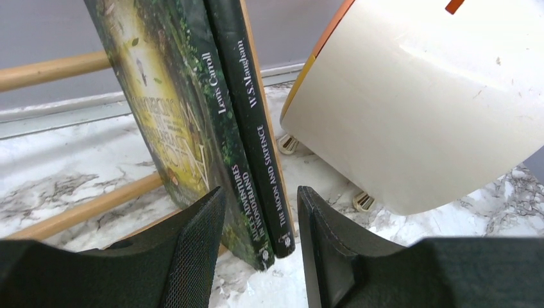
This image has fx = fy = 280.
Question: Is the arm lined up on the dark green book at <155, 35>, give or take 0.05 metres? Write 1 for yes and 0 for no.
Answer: 0

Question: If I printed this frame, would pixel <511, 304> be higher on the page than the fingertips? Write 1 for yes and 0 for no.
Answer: 0.

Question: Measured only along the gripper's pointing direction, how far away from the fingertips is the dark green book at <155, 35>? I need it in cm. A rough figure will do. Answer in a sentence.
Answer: For the fingertips to be even with the dark green book at <155, 35>, the arm must advance 6 centimetres.

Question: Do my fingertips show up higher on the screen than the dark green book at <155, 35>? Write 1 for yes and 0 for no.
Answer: 0.

